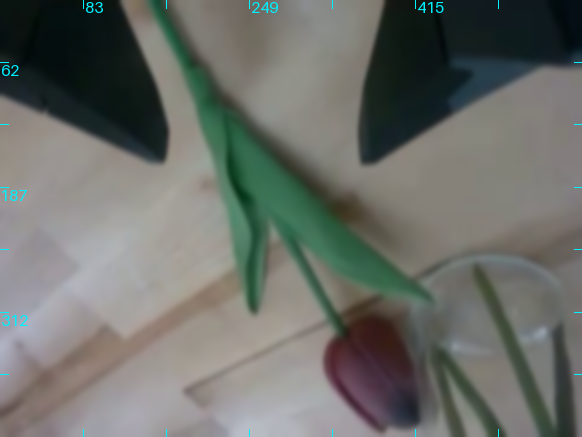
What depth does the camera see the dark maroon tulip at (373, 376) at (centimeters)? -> 16.6 centimeters
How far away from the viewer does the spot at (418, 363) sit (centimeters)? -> 17.4 centimeters
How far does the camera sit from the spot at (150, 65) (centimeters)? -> 14.5 centimeters
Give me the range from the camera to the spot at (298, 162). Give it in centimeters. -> 16.0 centimeters
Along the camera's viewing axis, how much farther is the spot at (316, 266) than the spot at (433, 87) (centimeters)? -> 11.3 centimeters
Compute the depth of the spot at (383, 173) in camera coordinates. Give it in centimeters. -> 16.0 centimeters
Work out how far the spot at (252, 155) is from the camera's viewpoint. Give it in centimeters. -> 14.9 centimeters
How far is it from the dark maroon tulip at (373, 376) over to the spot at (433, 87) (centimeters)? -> 13.5 centimeters
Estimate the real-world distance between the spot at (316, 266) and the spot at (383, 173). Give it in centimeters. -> 5.1 centimeters
